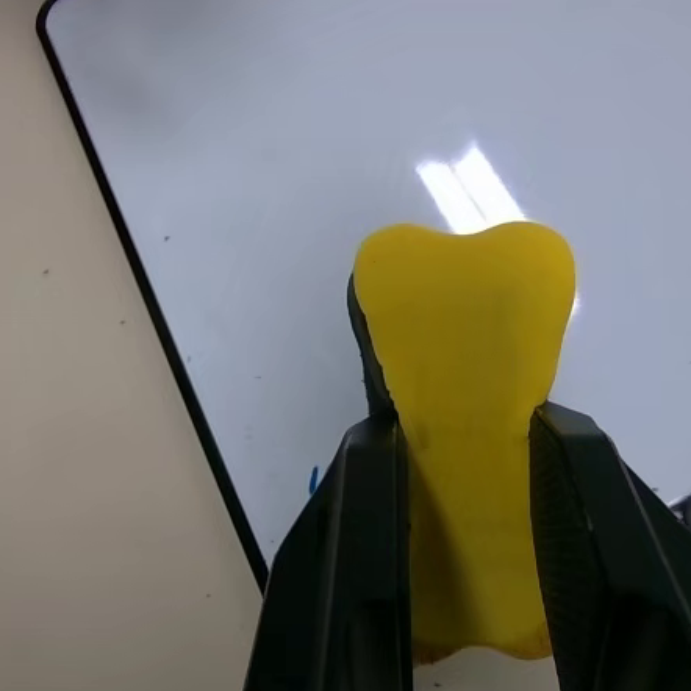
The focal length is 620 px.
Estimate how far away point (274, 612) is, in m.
0.063
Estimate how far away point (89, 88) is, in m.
0.216
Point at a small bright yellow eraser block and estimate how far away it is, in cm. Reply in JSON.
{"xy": [468, 311], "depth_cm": 9.7}
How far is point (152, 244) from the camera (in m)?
0.196
